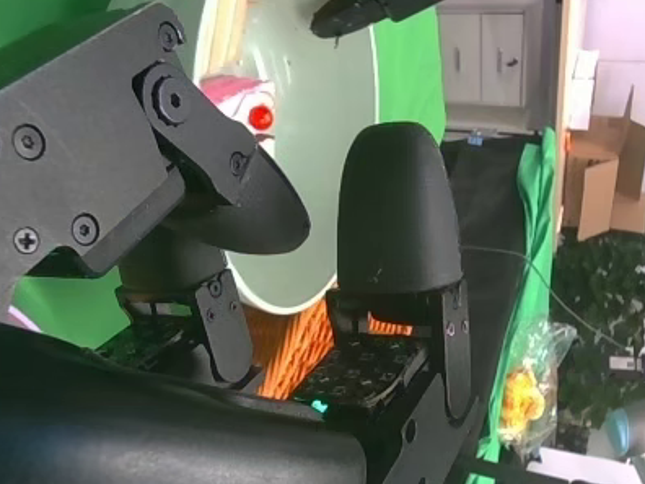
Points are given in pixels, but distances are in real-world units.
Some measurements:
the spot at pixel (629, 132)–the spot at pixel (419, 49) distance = 203 cm
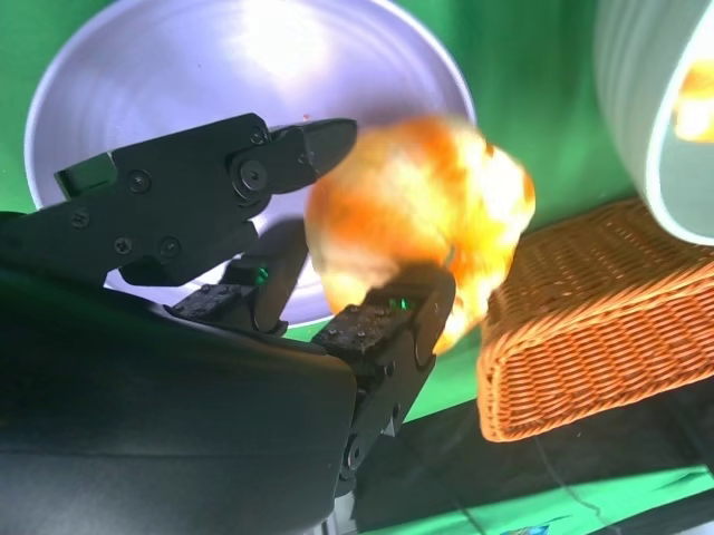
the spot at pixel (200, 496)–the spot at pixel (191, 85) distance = 15 cm
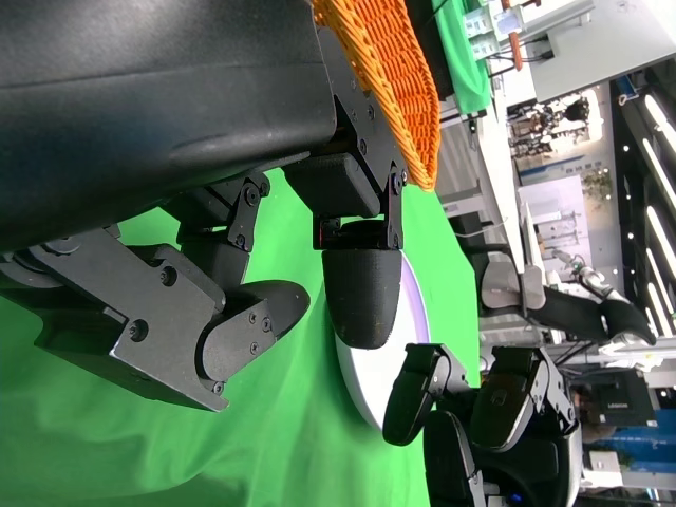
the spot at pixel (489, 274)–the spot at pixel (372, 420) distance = 178 cm
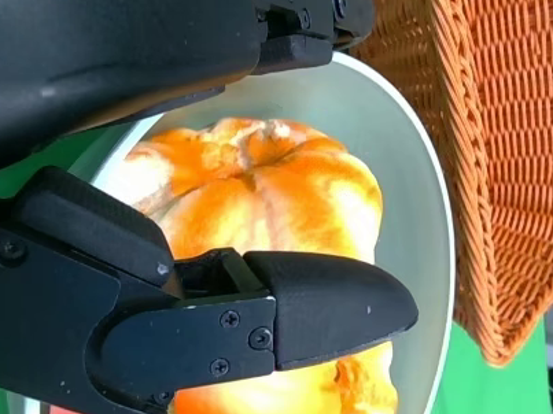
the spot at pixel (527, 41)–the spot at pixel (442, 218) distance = 27 cm
